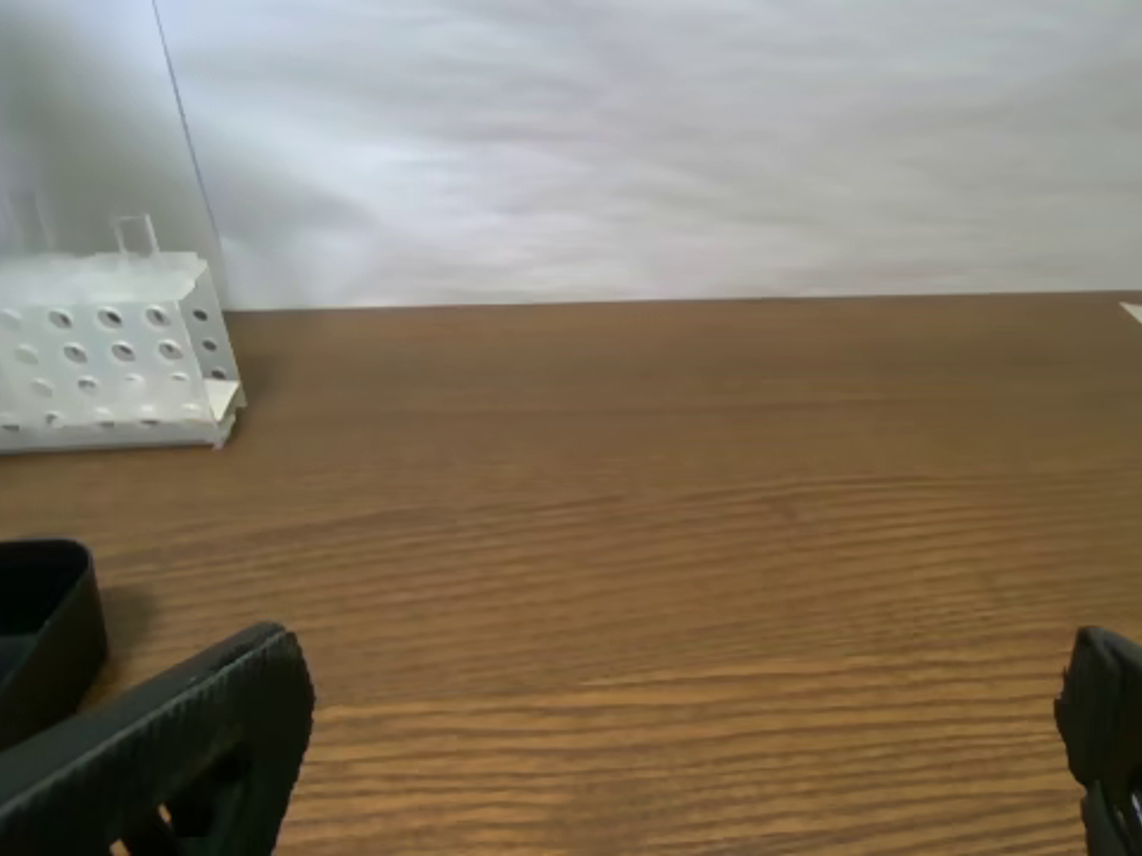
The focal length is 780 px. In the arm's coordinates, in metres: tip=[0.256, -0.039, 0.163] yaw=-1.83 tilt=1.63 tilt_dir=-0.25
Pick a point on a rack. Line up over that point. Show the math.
Rack: pixel (67, 357)
Going straight down, the gripper lands: below the picture
Gap right in the picture: about -0.330 m
Gap up in the picture: about 0.264 m
Picture right, in the arm's axes = (cos(yaw), sin(yaw)) = (cos(-1.83), sin(-1.83)) = (-0.256, -0.967)
Picture up, in the arm's axes = (-sin(yaw), cos(yaw)) = (0.967, -0.256)
Move = gap right * picture right + gap up * picture up = -0.330 * (-0.256, -0.967) + 0.264 * (0.967, -0.256) = (0.340, 0.252) m
New position = tip + move = (0.256, -0.039) + (0.340, 0.252) = (0.596, 0.213) m
Distance to move = sqrt(0.340^2 + 0.252^2) = 0.423 m
Lined up before the move (within 0.02 m)? 0.423 >= 0.02, so no
